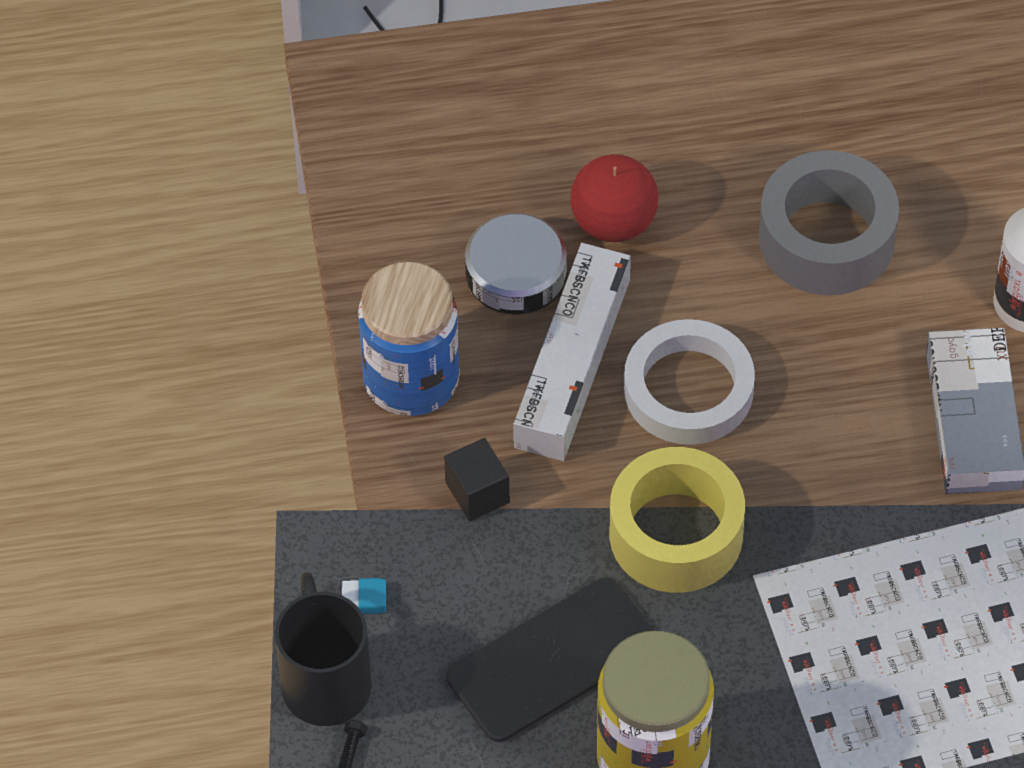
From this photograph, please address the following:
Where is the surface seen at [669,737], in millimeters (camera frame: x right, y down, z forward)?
(119, 267, 3125)

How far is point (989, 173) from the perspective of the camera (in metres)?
3.539

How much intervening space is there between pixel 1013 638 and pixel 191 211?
153.0cm

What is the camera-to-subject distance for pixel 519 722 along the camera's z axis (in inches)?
128.02

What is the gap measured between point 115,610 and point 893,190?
3.856 ft

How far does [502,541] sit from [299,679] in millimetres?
237

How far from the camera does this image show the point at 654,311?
3.467m

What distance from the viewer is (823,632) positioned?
3.301 metres

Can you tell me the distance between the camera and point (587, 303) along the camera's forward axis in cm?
342.5

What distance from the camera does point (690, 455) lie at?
10.941ft

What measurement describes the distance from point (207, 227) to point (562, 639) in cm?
137.4

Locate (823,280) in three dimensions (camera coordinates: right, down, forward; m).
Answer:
(0.260, -0.086, 3.455)

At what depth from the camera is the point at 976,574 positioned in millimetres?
3328

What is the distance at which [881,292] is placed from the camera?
11.400 ft

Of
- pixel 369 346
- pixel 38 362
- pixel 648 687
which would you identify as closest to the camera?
pixel 648 687

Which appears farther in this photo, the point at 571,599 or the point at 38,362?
the point at 38,362

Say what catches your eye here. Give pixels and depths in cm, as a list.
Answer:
- mug [323,656]: 329.0 cm
- can [515,264]: 345.1 cm

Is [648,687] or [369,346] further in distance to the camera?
[369,346]
